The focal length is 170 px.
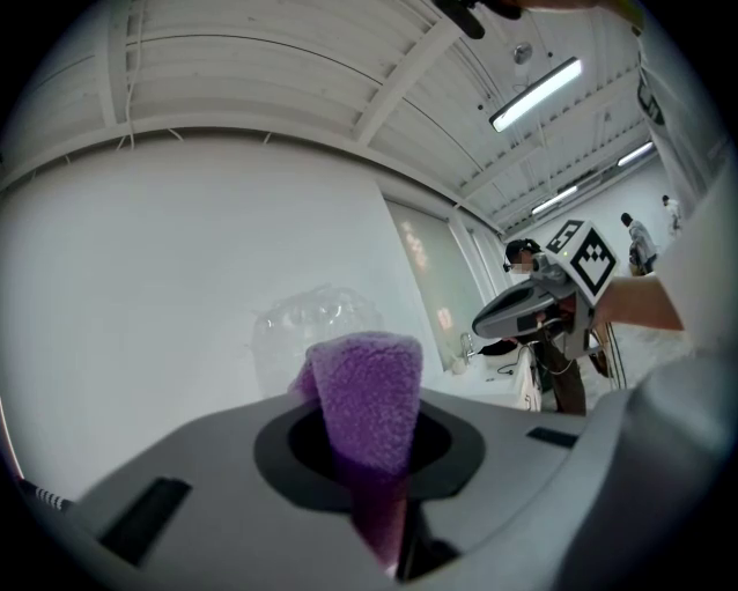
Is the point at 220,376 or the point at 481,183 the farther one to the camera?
the point at 481,183

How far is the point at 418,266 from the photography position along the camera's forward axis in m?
1.597

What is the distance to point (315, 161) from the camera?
3.759ft

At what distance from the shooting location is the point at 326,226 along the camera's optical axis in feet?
3.219

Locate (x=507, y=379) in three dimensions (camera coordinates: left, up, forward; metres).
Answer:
(-0.746, -0.456, 0.742)

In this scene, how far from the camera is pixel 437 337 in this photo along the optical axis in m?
1.404

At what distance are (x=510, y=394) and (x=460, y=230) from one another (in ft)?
8.010

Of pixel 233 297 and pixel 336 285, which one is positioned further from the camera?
pixel 336 285

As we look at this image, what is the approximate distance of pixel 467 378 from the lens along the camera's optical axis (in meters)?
1.036

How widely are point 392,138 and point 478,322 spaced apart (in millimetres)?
1943

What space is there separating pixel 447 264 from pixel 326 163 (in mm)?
1639

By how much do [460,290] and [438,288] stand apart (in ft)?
1.576

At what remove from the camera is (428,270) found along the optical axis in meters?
1.681

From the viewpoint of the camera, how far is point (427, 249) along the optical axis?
1821mm

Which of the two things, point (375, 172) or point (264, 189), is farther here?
point (375, 172)

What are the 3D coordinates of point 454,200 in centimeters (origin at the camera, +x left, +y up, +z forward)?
(-126.9, 142.0, 226.8)

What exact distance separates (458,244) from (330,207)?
6.979 feet

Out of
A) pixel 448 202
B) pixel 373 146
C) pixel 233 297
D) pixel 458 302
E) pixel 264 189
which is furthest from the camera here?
pixel 448 202

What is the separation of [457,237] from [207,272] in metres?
2.867

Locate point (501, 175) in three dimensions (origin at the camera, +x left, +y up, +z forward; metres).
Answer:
(-1.908, 1.738, 1.856)

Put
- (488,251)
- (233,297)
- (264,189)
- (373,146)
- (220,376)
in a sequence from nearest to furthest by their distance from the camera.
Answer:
1. (220,376)
2. (233,297)
3. (264,189)
4. (373,146)
5. (488,251)

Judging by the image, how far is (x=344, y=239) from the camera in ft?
3.338

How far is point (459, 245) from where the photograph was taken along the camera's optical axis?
2.415m
